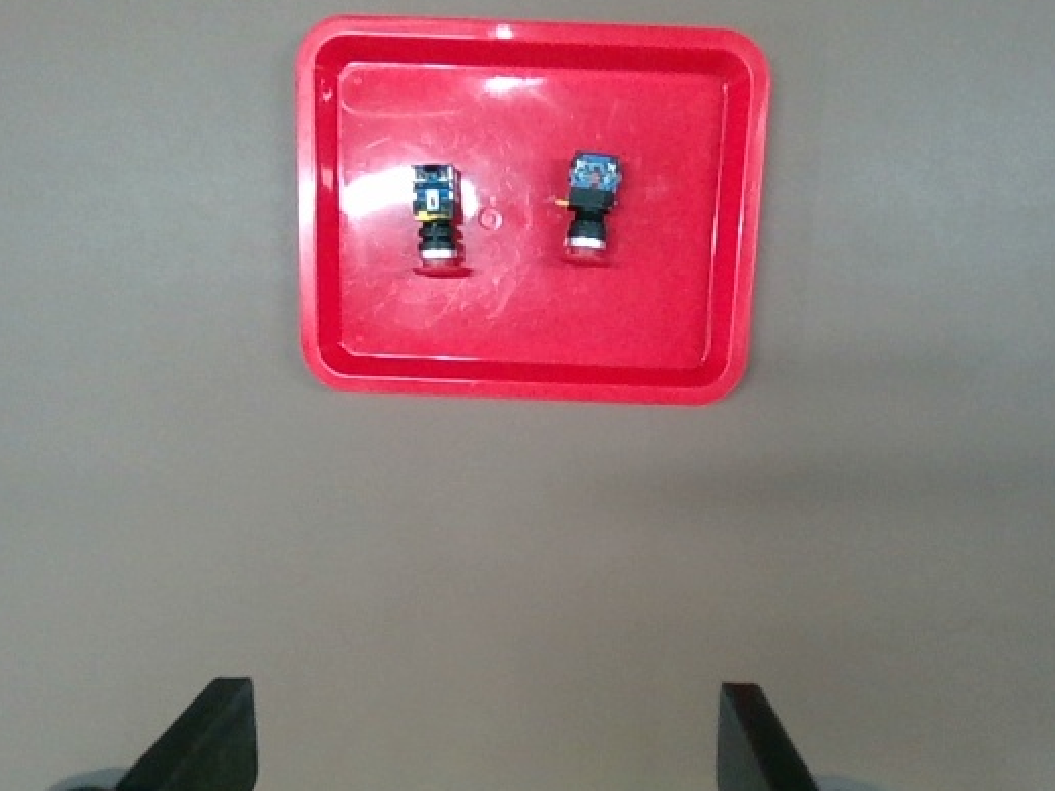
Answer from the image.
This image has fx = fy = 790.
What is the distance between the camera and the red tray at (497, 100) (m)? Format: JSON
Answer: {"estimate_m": 0.578}
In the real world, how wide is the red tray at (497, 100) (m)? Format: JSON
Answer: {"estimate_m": 0.332}
